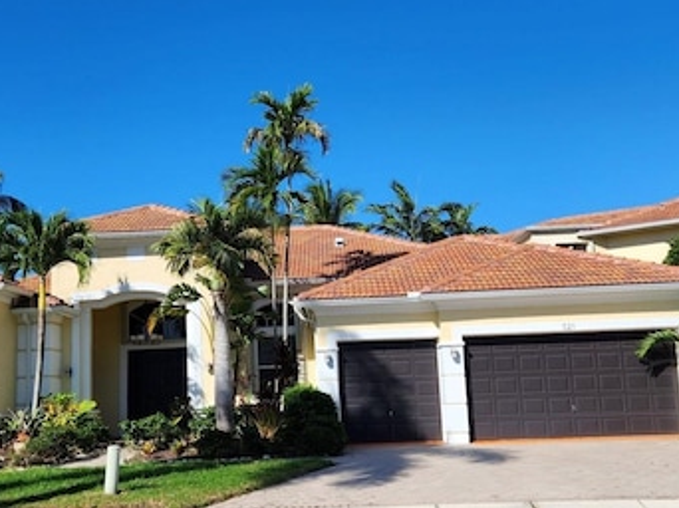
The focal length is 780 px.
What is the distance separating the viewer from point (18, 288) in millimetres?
20628

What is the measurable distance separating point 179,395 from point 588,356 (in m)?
11.4

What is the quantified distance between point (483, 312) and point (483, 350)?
94cm

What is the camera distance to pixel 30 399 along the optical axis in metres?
20.5

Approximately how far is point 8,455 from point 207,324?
5990 millimetres

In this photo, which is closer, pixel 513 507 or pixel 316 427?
pixel 513 507

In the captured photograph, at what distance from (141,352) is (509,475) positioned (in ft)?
42.6

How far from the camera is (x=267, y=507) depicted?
11.2 metres

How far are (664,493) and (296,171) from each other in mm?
11885

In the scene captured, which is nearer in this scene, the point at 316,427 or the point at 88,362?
the point at 316,427

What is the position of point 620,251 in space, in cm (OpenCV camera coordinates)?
(1135, -10, 3204)

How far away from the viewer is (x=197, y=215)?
18.2 metres

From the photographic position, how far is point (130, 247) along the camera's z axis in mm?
21196

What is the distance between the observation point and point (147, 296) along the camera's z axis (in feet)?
69.4

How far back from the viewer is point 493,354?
18946 mm

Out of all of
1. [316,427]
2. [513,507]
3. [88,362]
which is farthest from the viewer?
[88,362]

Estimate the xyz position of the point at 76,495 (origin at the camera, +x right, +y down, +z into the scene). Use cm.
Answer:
(-418, 383, 1202)

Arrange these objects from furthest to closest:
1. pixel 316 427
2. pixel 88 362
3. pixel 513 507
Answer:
pixel 88 362 → pixel 316 427 → pixel 513 507

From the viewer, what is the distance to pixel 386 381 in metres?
18.9

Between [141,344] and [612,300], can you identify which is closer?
[612,300]

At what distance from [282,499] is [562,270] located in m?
10.6

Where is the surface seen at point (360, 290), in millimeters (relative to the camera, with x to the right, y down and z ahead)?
(500, 913, 19133)

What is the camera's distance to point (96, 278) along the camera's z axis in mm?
20997
